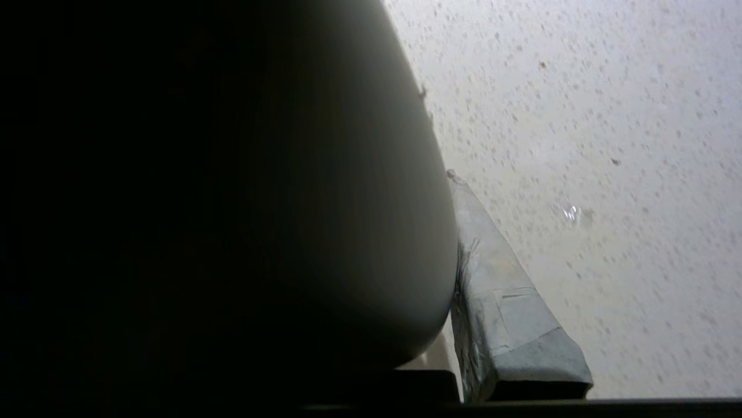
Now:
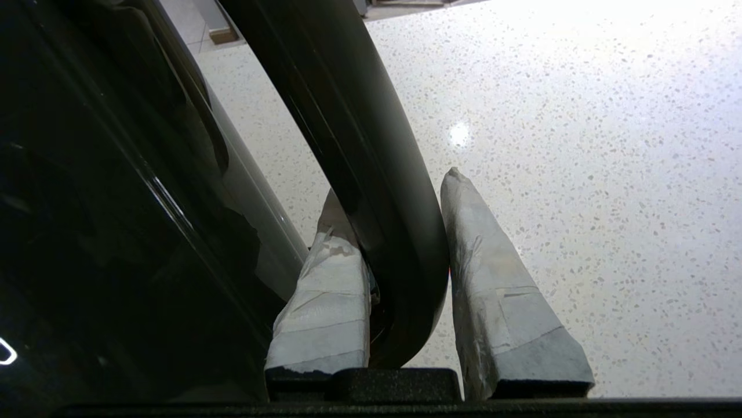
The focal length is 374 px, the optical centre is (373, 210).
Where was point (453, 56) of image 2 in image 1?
out of view
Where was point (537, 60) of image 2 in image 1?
out of view
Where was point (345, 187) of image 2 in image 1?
moved
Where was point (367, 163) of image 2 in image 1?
moved
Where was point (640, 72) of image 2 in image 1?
out of view
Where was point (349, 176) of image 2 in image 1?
moved
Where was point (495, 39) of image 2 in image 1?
out of view
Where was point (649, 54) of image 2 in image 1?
out of view
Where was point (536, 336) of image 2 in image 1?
on the gripper
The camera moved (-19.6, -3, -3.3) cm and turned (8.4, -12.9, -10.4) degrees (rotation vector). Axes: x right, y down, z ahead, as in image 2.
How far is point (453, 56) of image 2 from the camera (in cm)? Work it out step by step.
Match in image 1: out of view, so can't triangulate
Estimated depth ≈ 42.8 cm
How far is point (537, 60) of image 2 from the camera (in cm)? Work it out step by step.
Match in image 1: out of view, so can't triangulate
Estimated depth ≈ 40.1 cm
